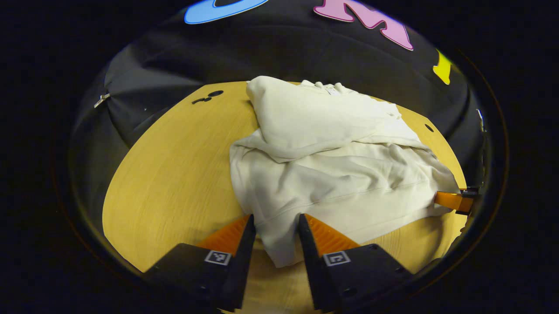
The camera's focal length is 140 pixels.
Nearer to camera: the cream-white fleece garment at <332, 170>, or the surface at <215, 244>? The closer one is the surface at <215, 244>.
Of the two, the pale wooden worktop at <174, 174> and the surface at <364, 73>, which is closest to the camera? The pale wooden worktop at <174, 174>, it seems.
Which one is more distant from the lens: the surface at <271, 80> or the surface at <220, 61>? It would be the surface at <220, 61>.
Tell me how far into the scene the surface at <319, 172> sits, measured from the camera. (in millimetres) About 169 mm.
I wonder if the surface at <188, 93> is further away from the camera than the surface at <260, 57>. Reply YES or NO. YES
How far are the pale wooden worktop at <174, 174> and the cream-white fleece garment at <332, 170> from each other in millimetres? Around 245 mm, point to point.
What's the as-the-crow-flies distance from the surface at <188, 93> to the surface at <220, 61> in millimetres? It comes to 229 mm.
